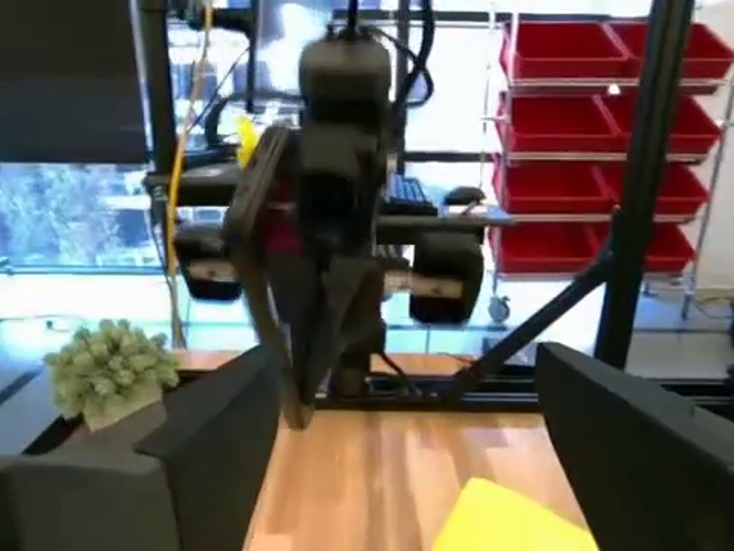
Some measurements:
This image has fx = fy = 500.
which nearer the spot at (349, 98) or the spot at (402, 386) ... spot at (349, 98)
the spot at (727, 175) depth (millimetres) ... 2558
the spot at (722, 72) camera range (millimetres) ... 2291
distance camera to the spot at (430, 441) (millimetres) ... 665
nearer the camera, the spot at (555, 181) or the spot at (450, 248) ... spot at (450, 248)
